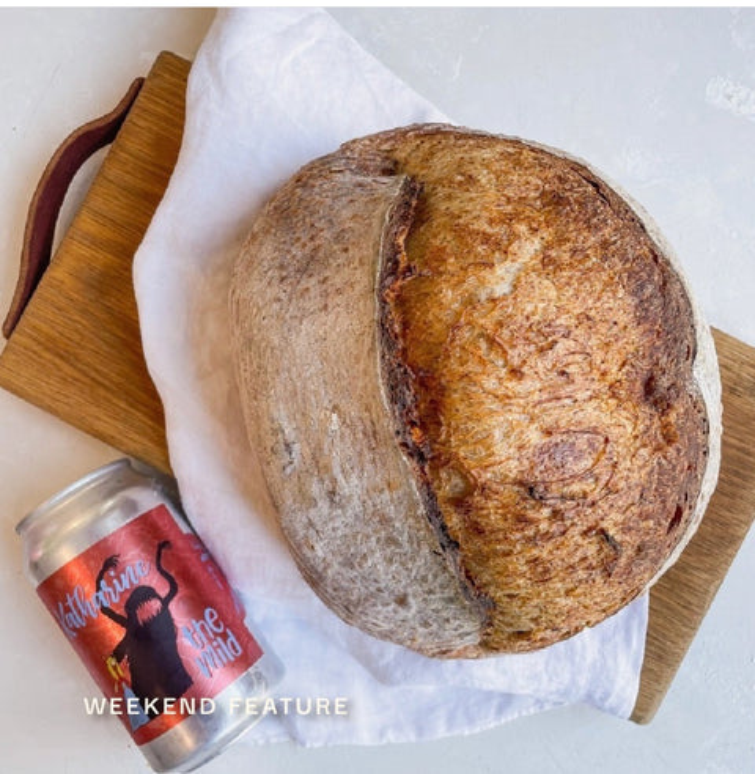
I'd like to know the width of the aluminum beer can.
0.067 m.
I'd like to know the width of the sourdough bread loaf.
0.192 m.
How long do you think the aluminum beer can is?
0.124 m.
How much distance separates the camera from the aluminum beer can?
0.547 m.
